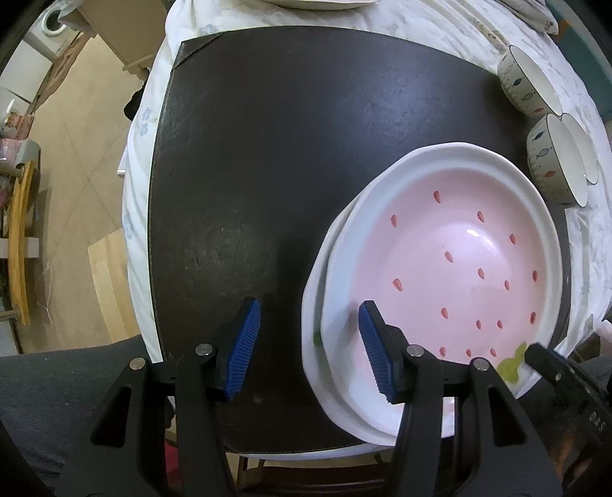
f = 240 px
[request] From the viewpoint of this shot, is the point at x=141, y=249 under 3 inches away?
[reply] No
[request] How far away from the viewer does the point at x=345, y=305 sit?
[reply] 4.5 inches
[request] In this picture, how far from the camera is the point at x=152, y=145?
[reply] 5.8 inches
